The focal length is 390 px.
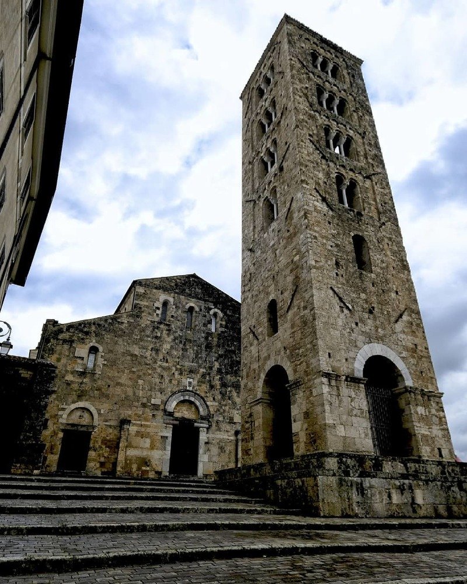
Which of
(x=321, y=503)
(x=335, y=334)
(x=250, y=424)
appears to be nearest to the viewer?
(x=321, y=503)

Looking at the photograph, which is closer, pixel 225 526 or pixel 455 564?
pixel 455 564

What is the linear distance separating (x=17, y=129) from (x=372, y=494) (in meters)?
12.3

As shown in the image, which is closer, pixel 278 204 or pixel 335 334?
pixel 335 334

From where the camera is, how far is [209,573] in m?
3.59

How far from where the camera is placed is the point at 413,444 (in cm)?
1017

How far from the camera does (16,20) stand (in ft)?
26.4

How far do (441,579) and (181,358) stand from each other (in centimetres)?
1603

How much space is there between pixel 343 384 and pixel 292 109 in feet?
34.6

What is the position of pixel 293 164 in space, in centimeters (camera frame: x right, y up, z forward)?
(210, 446, 1382)

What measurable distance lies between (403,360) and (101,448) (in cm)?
1191

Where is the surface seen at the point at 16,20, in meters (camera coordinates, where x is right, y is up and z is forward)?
(-4.43, 5.52, 8.00)

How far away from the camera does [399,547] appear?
5.20m

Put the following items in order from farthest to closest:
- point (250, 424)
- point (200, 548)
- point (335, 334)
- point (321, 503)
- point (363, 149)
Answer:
point (363, 149), point (250, 424), point (335, 334), point (321, 503), point (200, 548)

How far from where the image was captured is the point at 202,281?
21797 mm

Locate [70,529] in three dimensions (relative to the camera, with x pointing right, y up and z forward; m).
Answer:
(-1.93, -2.81, 4.65)

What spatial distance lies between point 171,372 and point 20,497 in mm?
11918

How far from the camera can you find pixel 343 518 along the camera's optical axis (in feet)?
24.6

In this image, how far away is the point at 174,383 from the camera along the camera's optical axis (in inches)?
729

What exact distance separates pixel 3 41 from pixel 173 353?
1406cm

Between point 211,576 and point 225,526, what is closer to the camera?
point 211,576

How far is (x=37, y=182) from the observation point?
601 inches

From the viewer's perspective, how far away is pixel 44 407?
13086mm
